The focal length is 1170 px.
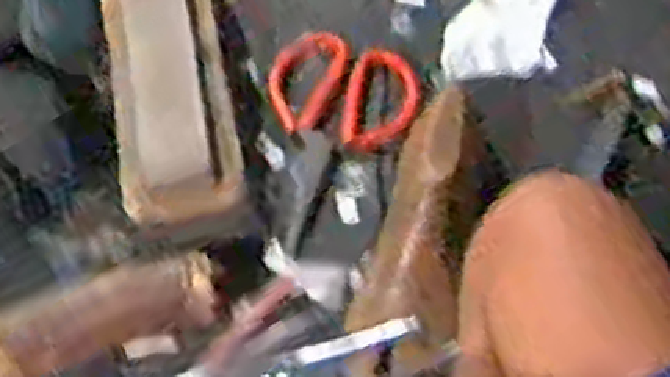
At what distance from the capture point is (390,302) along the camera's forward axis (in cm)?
82.5

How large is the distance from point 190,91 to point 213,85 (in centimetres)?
2.0

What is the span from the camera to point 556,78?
942mm

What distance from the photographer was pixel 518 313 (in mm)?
652

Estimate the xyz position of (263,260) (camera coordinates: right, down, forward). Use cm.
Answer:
(-5.1, 5.1, 83.5)

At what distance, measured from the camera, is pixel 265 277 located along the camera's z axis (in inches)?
32.81

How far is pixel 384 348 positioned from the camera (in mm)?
816

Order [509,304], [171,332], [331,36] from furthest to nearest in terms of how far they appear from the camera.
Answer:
[331,36] → [171,332] → [509,304]

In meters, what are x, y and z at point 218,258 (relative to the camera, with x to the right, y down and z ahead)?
(-0.083, 0.050, 0.828)

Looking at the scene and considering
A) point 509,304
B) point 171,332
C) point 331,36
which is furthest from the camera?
point 331,36

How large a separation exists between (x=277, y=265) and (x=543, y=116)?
0.255 meters

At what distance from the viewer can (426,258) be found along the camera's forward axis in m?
0.817

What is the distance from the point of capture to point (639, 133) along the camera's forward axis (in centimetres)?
93.1

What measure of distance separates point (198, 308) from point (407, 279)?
14.8 cm

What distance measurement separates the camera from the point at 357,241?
0.851 m

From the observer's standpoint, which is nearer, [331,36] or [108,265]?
[108,265]

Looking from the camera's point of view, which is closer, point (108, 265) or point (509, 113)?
point (108, 265)

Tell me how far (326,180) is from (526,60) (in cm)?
20.6

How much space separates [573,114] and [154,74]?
0.331 m

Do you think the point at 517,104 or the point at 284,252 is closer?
the point at 284,252

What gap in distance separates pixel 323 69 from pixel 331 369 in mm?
242

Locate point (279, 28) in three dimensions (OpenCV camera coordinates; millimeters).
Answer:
(-46, -131, 956)

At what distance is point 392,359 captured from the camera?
2.667 feet
